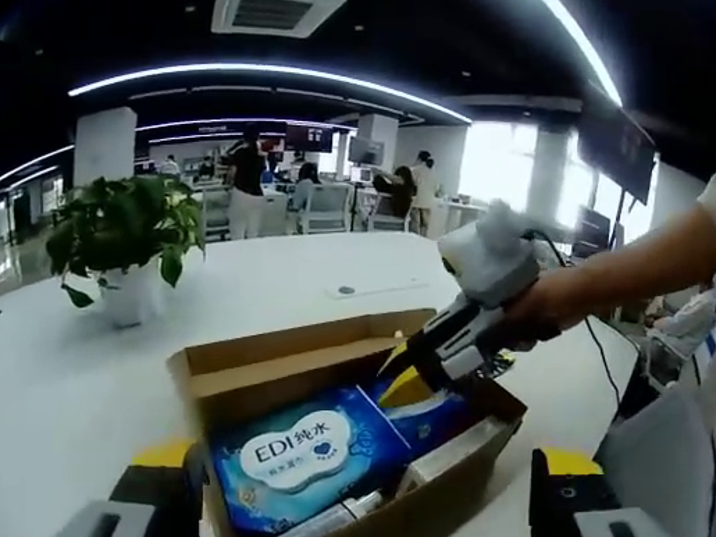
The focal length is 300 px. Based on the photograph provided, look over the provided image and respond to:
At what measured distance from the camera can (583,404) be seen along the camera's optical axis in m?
0.34

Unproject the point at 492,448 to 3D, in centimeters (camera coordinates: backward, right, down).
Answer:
(-22.2, 13.2, 17.0)

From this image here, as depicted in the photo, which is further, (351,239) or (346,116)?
(346,116)

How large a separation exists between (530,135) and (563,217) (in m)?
1.53

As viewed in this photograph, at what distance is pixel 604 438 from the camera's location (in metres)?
0.27

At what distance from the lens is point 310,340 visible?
432 mm

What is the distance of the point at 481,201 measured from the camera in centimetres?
490.6

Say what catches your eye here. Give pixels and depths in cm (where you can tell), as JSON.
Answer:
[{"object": "white worktop", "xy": [49, 383]}, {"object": "potted plant", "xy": [125, 238], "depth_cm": 36.7}, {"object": "shoe box", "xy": [328, 508], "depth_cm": 17.9}]

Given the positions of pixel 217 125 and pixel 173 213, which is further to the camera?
pixel 217 125

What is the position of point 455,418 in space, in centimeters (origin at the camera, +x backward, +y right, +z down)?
(-26.2, 10.1, 15.2)

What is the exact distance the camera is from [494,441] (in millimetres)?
215

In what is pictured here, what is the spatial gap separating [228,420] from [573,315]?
331 mm

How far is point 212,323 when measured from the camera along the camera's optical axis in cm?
50.0

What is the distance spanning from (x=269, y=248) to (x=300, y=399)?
2.599ft

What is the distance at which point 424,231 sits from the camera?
157.23 inches

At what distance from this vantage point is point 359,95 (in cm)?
476.1

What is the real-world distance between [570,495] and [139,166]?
7.04 m

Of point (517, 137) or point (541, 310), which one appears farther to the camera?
point (517, 137)
